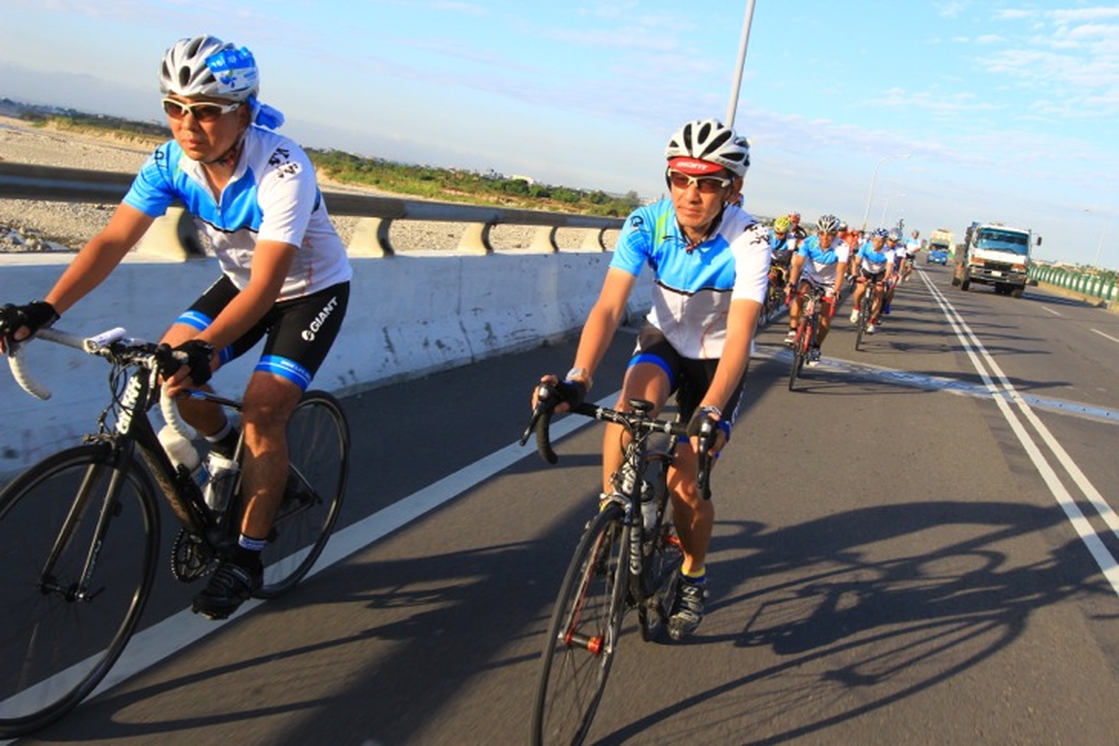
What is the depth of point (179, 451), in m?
3.221
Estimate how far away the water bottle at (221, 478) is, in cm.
344.5
